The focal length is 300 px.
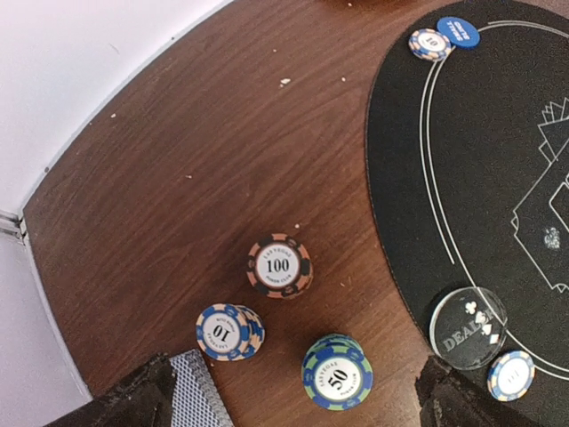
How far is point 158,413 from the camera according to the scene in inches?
3.15

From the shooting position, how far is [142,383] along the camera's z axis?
0.073 metres

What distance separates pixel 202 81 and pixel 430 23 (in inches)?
10.12

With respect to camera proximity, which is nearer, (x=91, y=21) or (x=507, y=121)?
(x=507, y=121)

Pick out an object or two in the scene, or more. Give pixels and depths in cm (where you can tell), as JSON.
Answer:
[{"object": "blue round disc", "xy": [458, 33], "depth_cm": 23.9}, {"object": "clear round disc", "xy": [468, 326]}]

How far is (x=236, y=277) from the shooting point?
9.00 inches

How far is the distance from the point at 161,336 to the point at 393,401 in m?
0.195

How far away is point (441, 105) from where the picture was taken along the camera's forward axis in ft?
0.748

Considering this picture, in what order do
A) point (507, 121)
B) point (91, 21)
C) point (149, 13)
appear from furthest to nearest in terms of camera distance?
1. point (149, 13)
2. point (91, 21)
3. point (507, 121)

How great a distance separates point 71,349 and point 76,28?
1.186 feet

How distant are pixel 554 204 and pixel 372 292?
7.10 inches

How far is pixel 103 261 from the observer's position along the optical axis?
25.8cm

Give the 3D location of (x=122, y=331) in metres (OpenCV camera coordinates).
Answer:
(-0.159, 0.102, 0.237)

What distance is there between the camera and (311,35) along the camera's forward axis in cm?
27.6

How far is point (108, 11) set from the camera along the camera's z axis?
0.803 feet

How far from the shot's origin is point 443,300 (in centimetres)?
19.0

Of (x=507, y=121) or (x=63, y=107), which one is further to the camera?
(x=63, y=107)

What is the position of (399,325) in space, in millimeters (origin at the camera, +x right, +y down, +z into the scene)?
(77, 74, 198)
